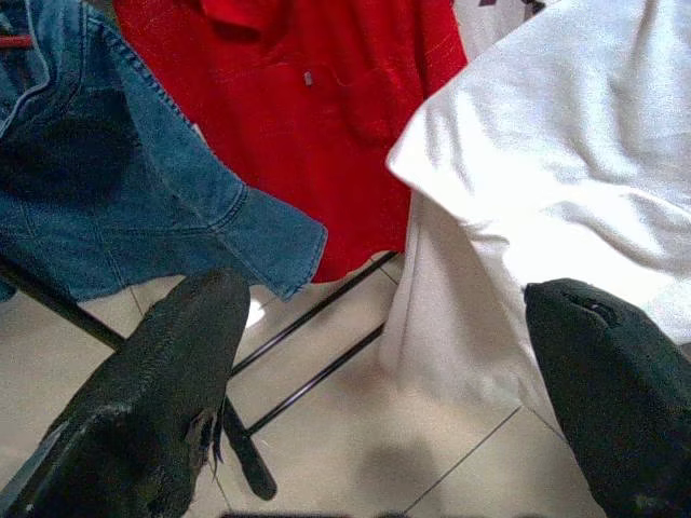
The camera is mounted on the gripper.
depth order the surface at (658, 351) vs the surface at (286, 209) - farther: surface at (286, 209)
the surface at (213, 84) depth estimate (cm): 52
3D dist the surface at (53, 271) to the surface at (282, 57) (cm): 37
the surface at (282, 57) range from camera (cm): 49
